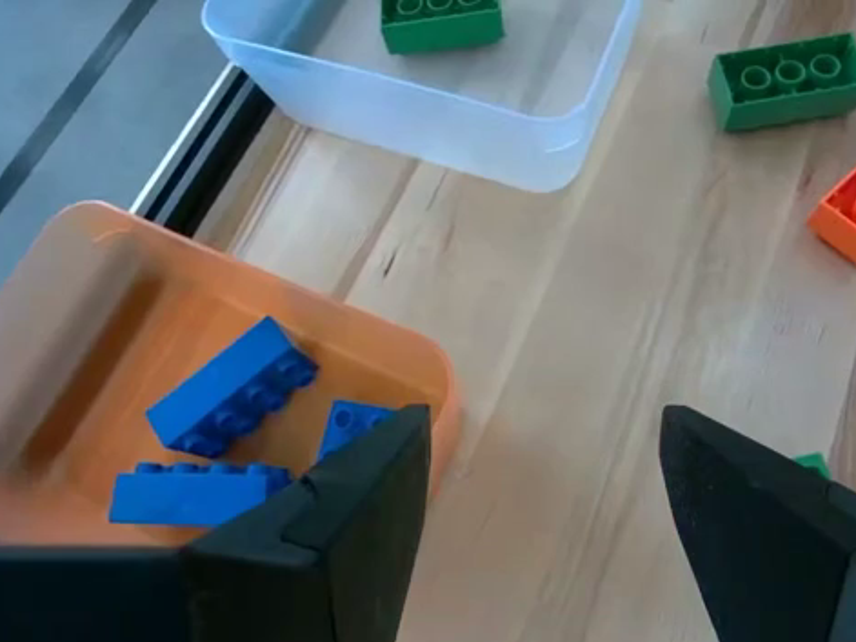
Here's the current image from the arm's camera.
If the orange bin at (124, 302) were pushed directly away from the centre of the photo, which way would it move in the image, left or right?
left

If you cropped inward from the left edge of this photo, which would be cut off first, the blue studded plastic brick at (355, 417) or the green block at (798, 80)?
the blue studded plastic brick

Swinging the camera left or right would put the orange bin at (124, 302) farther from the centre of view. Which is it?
right

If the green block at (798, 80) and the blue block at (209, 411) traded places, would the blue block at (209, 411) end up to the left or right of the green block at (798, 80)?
right

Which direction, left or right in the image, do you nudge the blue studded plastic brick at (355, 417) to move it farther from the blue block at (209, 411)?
right

